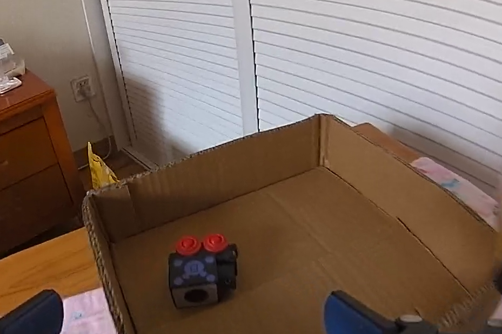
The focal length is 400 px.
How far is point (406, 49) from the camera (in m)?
0.478
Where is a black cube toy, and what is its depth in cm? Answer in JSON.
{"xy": [202, 268], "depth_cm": 28.4}
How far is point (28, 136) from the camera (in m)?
0.984
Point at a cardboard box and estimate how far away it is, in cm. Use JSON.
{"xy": [320, 208], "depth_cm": 36.3}
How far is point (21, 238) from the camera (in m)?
1.108
